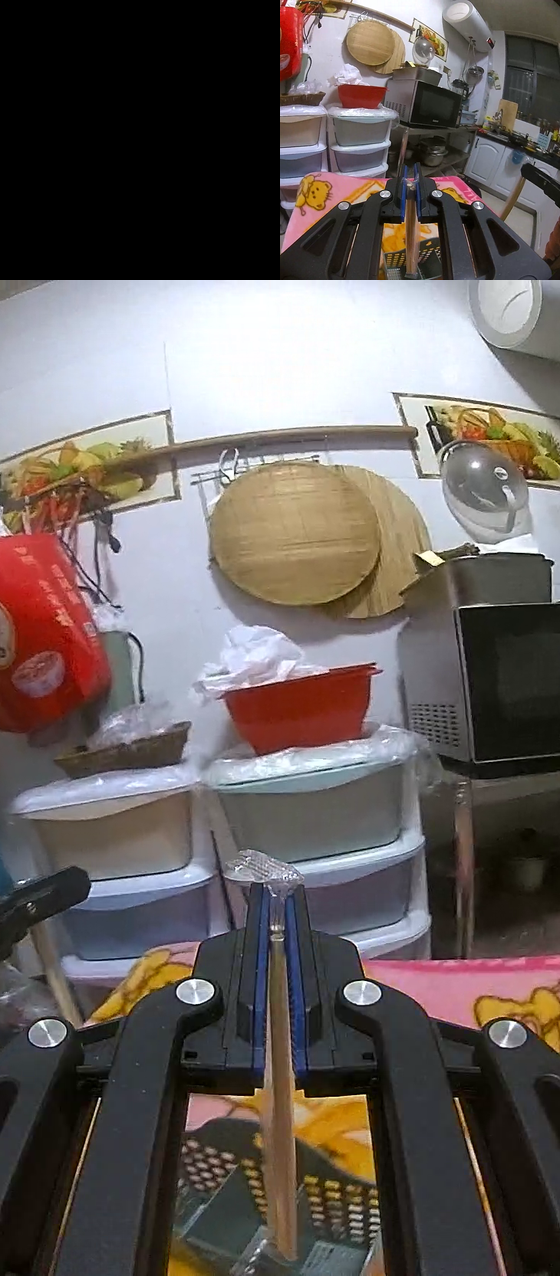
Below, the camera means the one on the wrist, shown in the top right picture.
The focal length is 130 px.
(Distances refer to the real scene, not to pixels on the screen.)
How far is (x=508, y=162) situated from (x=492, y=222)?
1.666 meters

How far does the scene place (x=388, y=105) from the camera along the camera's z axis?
89.8cm

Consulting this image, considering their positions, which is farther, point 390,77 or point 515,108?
point 515,108

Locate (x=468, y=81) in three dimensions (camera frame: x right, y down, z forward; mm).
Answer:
(741, -864, 1756)

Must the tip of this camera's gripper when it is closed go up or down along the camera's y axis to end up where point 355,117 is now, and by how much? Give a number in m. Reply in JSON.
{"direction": "up", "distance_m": 0.126}

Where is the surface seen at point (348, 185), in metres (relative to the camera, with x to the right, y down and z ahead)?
(-0.298, 0.195, 0.476)

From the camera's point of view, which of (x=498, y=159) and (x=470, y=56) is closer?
(x=498, y=159)

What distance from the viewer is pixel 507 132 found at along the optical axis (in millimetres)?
1543

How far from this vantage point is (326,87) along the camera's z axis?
20.43 inches

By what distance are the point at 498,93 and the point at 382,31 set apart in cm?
190.1

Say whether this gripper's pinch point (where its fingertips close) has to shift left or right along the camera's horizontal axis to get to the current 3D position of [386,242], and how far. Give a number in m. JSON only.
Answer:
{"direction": "left", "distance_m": 0.076}

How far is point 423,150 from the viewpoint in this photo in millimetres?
1121

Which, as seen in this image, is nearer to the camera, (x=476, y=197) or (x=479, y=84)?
(x=476, y=197)

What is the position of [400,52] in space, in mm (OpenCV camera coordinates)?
(-139, -703, 896)

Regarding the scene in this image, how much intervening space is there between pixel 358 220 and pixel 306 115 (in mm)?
539

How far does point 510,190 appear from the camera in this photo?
1.322 meters

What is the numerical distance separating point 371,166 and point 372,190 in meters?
0.243

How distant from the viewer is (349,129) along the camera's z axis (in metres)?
0.535

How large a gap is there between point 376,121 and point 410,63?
44.7 centimetres

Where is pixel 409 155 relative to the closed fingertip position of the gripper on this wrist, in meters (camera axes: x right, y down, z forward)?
(-0.079, 0.100, 1.007)

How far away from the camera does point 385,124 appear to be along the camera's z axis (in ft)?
2.212

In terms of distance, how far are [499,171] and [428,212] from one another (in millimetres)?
1726

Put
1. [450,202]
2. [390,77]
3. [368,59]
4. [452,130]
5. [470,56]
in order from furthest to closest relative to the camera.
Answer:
[470,56], [452,130], [390,77], [368,59], [450,202]

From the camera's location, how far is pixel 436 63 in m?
1.258

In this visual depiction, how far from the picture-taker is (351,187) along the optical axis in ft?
1.565

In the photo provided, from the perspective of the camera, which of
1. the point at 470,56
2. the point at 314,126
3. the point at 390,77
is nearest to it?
the point at 314,126

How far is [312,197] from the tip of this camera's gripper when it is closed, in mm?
467
